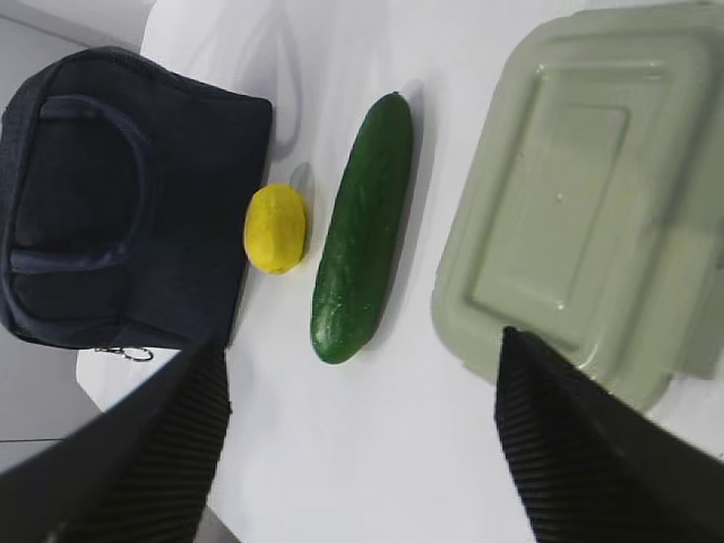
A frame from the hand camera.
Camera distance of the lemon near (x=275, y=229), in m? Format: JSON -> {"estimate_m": 0.409}
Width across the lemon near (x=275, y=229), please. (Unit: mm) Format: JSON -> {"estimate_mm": 47}
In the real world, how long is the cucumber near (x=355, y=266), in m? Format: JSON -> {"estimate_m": 0.174}
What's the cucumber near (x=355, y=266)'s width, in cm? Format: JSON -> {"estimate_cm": 4.1}
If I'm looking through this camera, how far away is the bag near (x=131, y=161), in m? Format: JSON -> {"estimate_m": 0.399}
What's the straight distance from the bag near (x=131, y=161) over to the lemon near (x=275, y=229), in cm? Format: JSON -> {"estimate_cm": 11.2}
